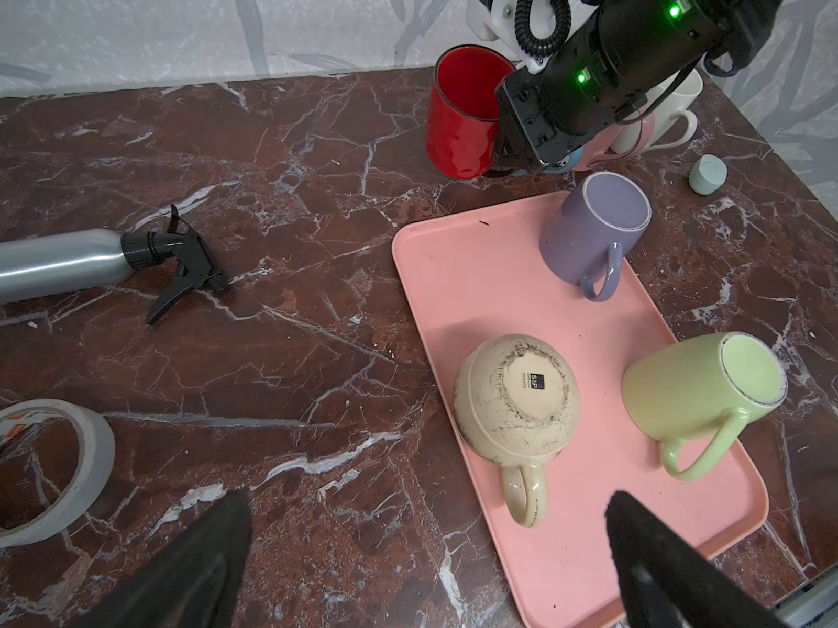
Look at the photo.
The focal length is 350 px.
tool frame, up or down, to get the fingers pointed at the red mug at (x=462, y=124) up
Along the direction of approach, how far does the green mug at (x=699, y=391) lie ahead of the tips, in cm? approx. 16.6 cm
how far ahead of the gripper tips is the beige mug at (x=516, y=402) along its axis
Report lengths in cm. approx. 13.7 cm
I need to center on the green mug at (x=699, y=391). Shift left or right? right
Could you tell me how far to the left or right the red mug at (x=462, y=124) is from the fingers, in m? right: 0.033 m
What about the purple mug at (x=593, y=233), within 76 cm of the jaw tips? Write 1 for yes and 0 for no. 1
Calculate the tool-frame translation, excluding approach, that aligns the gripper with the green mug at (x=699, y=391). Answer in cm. right: 22.1 cm and down: 9.5 cm
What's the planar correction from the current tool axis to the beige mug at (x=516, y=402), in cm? right: 6.3 cm and down: 7.9 cm
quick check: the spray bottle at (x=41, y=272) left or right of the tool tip left
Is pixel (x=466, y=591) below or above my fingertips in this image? below
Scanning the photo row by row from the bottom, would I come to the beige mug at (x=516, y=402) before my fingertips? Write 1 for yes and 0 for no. 0
